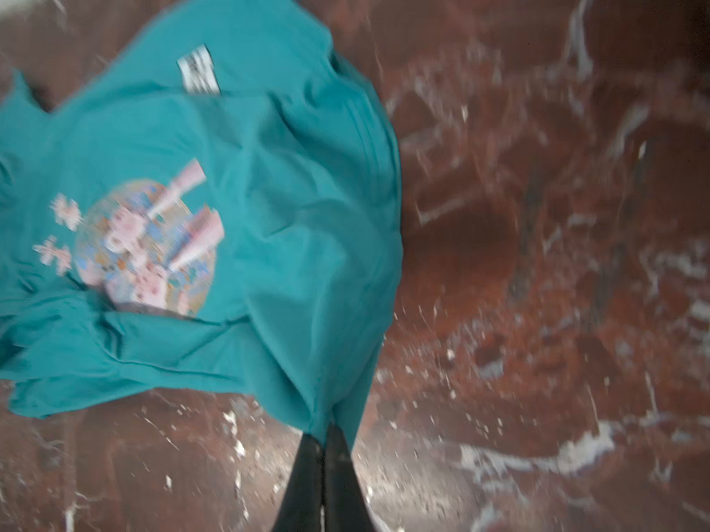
Length of the straight line joining the spot at pixel (388, 227) and the spot at pixel (191, 392)?
(A) 8.6 inches
(B) 15.8 inches
A
Length of the straight line joining the spot at pixel (409, 326) and the spot at pixel (449, 205)?
(A) 3.4 inches
(B) 5.0 inches
A
Length of the straight line joining the spot at pixel (131, 215) and the spot at pixel (560, 321)?
(A) 23.7 inches
(B) 14.5 inches
B
How far is the spot at pixel (131, 215) from me, looking through this camera?
(A) 7.4 inches
(B) 10.9 inches
(C) 16.1 inches
B
Could you estimate how far the spot at pixel (388, 227) is from the camera?
(A) 8.6 inches
(B) 17.9 inches
(C) 25.9 inches
(D) 12.4 inches
A
How far from the camera would you say the spot at pixel (191, 392) is?
(A) 4.5 inches
(B) 9.9 inches
B
nearer the camera? the spot at pixel (560, 321) or the spot at pixel (142, 516)
(A) the spot at pixel (142, 516)
(B) the spot at pixel (560, 321)
B
What is the distance between the camera and the spot at pixel (449, 205)?
(A) 5.2 inches
(B) 3.2 inches
(C) 8.7 inches
(D) 14.4 inches
C
